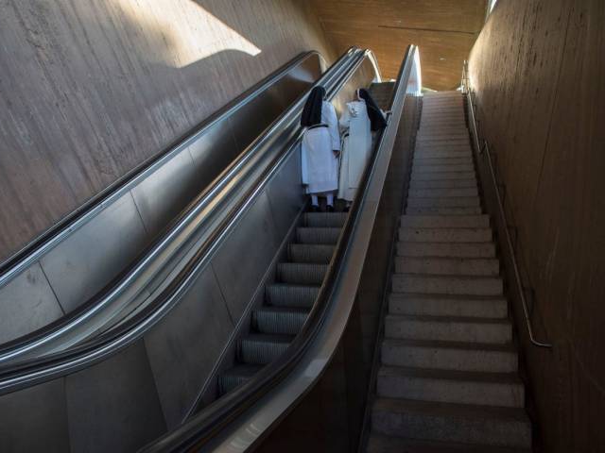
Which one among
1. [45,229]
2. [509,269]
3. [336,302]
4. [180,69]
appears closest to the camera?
[336,302]

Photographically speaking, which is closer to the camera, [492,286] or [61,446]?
[61,446]

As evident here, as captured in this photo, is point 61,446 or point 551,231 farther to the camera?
point 551,231

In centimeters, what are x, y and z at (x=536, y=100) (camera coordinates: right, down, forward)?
(138, -74, 321)

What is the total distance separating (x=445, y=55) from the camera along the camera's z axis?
46.8 feet

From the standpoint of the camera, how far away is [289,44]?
903 centimetres

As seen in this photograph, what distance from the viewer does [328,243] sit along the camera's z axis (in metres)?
4.81

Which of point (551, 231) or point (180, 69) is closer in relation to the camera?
point (551, 231)

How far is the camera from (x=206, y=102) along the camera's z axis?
5.29m

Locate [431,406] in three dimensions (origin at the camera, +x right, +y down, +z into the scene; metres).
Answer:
(0.71, 1.00, 3.00)

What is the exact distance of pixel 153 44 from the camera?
4.56 metres

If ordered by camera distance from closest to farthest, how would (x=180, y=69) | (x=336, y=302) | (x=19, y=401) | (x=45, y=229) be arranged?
(x=19, y=401) < (x=336, y=302) < (x=45, y=229) < (x=180, y=69)

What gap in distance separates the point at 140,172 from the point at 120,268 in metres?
0.72

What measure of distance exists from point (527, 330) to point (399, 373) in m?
0.77

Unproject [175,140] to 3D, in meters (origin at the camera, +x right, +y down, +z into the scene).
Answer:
(-1.07, -0.72, 4.52)

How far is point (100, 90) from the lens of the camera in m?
3.77

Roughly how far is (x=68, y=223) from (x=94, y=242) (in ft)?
0.73

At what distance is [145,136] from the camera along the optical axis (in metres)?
4.12

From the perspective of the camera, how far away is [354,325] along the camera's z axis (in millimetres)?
2582

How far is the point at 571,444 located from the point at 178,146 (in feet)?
10.7

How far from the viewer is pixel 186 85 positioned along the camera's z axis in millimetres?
4970

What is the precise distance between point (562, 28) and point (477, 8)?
9274 mm

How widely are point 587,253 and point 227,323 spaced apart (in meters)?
2.17
